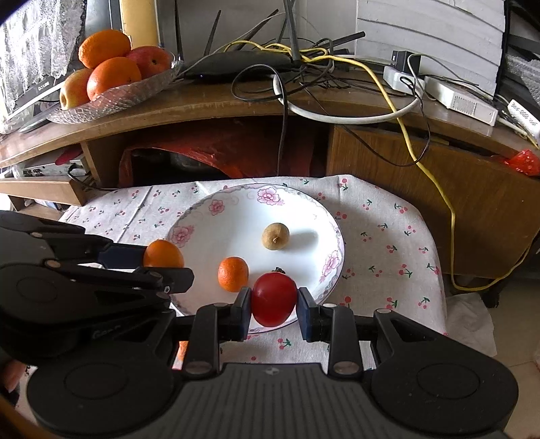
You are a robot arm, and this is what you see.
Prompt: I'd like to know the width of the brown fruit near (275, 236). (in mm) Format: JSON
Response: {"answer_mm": 28}

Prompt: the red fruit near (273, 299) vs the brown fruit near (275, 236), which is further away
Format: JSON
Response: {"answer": "brown fruit"}

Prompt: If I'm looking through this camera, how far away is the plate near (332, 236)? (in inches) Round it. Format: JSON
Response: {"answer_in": 10}

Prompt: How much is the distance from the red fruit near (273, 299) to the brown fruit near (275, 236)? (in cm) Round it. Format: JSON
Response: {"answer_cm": 12}

